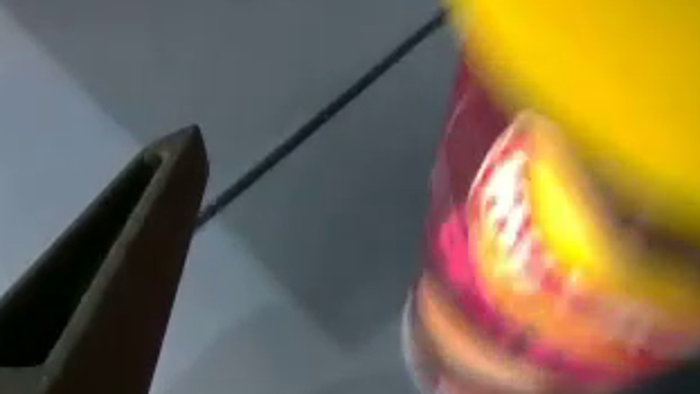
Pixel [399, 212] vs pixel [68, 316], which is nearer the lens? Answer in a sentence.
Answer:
That would be pixel [68, 316].
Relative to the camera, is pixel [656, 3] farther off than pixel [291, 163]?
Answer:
nope
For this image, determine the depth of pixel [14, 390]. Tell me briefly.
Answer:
Depth: 79 mm.
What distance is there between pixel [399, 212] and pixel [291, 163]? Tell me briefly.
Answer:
Approximately 46 mm.
